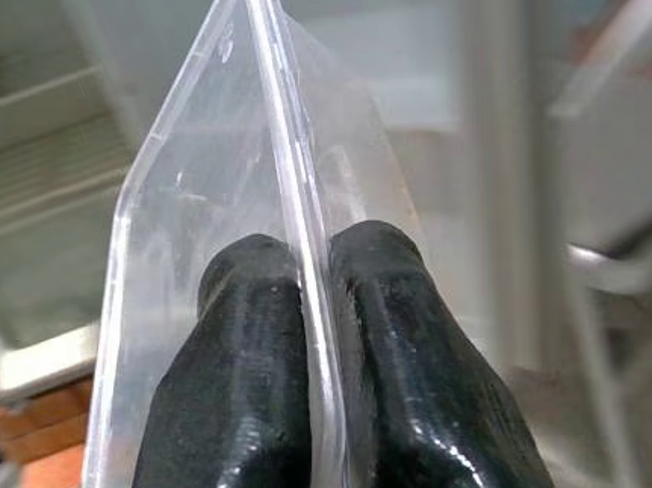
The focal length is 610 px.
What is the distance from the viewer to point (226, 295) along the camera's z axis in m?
0.073

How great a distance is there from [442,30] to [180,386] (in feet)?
1.359

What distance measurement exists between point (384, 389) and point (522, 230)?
0.473 meters

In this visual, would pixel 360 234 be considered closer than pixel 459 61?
Yes

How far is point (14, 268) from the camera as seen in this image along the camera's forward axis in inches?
34.78

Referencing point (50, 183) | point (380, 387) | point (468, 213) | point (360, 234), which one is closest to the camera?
point (380, 387)

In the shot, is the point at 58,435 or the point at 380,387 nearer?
the point at 380,387

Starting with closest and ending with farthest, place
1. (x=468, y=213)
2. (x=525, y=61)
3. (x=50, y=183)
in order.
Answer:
(x=525, y=61), (x=468, y=213), (x=50, y=183)

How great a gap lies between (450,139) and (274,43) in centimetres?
36.6

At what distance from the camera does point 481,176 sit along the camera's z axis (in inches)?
18.61

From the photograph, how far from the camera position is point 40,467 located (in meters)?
0.995

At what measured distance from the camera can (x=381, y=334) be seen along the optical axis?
0.066m

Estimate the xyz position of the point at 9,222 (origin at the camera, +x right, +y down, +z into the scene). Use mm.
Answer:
(-457, -30, 840)

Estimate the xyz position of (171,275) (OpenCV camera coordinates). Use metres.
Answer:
(-0.048, 0.010, 0.184)

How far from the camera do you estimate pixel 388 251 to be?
8.2cm

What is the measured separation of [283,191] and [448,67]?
0.380 meters

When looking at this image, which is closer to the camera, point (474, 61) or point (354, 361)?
point (354, 361)

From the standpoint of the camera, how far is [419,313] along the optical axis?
0.069m

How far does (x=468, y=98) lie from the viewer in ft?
1.434

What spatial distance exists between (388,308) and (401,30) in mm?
432

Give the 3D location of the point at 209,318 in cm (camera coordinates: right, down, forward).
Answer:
(-1.4, 0.9, 7.2)

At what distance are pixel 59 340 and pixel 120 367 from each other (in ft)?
2.887

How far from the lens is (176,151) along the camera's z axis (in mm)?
185
